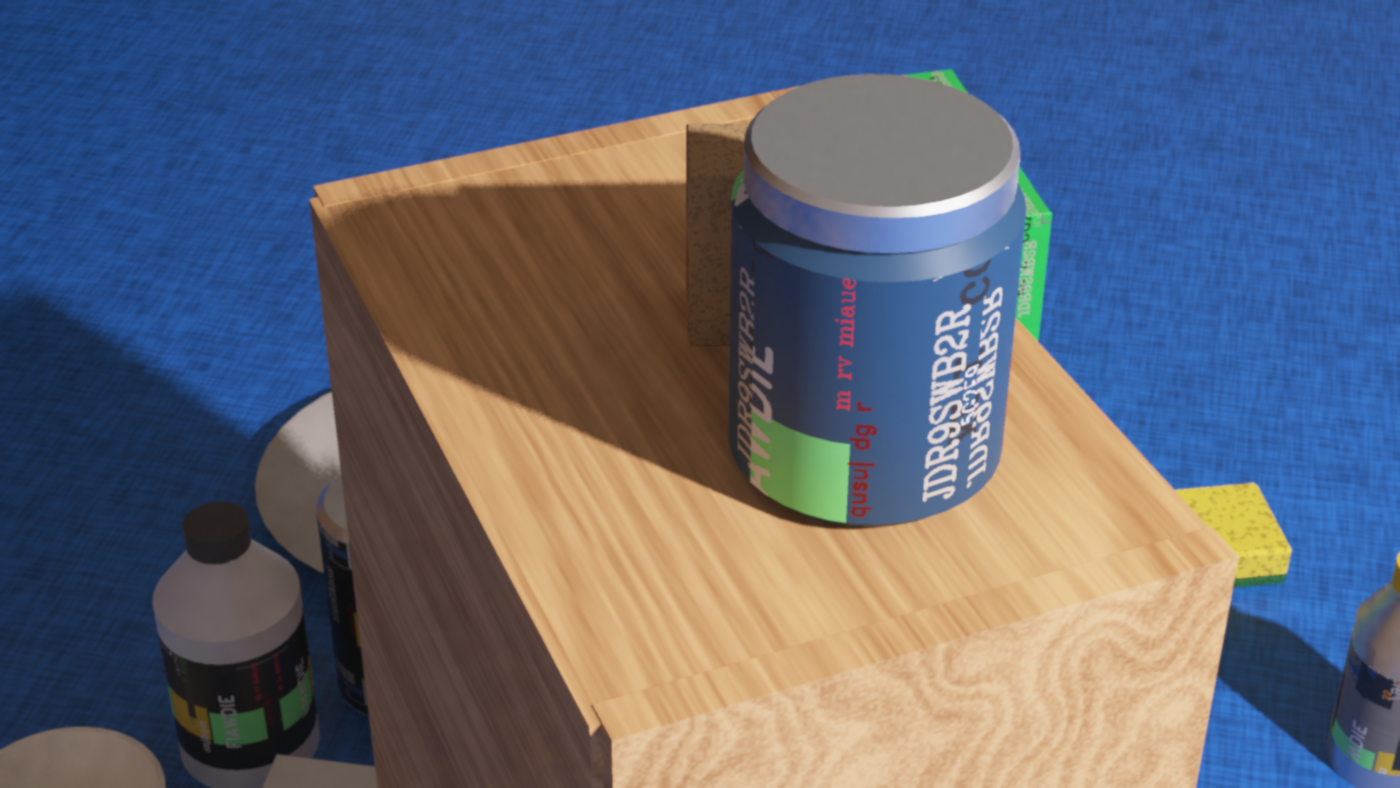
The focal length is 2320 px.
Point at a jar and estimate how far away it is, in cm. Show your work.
Pixel: (873, 298)
Edge pixels: (873, 526), (880, 74)
Size in the image = √((880 - 873)² + (526 - 74)²) = 452 px
True size ≈ 12.8 cm
Depth = focal length · true size / size in the image = 2320 · 12.8 / 452 = 65.7 cm
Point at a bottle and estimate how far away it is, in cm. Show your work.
Pixel: (234, 652)
Edge pixels: (162, 655), (306, 634)
Size in the image = √((306 - 162)² + (655 - 634)²) = 146 px
True size ≈ 6.8 cm
Depth = focal length · true size / size in the image = 2320 · 6.8 / 146 = 108.1 cm
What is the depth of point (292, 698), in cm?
111.2
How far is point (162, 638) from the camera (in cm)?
108.8
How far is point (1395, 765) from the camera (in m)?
1.11
